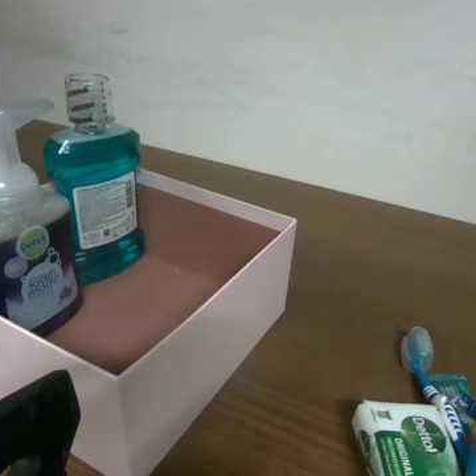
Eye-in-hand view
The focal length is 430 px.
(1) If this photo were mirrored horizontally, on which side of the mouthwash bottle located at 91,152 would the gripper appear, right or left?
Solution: left
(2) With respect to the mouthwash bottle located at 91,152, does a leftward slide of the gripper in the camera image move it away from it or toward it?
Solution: toward it
